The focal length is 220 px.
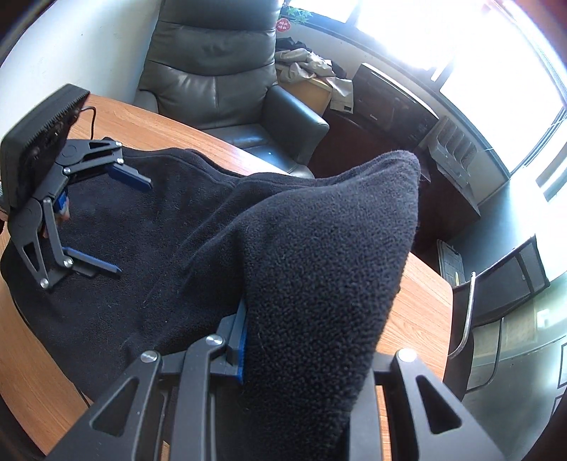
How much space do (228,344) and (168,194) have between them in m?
0.22

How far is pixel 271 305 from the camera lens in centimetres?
7.9

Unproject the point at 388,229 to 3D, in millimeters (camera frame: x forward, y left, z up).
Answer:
(78, -43, 5)

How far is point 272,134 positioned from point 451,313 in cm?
100.5

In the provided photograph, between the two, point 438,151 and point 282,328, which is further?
point 438,151

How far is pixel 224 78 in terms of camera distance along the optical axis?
757 mm

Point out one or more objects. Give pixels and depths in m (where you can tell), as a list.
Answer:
- rounded wooden desk (42, 354)
- black office chair (496, 294)
- grey leather armchair (219, 71): 0.715 m

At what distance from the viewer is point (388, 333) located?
0.917 feet

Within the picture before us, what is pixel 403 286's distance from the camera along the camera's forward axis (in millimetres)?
330

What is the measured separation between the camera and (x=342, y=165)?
125.1 centimetres

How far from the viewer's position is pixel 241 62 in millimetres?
726

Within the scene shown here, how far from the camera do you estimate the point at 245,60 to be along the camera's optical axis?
28.50 inches

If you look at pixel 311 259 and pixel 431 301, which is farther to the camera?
pixel 431 301

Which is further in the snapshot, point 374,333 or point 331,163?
point 331,163

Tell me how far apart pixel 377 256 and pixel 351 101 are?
123.8cm

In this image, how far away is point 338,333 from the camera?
0.06 m

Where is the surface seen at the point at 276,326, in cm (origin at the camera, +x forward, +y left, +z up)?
(7.4, 0.0, -3.0)

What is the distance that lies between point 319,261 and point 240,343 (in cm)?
4.3
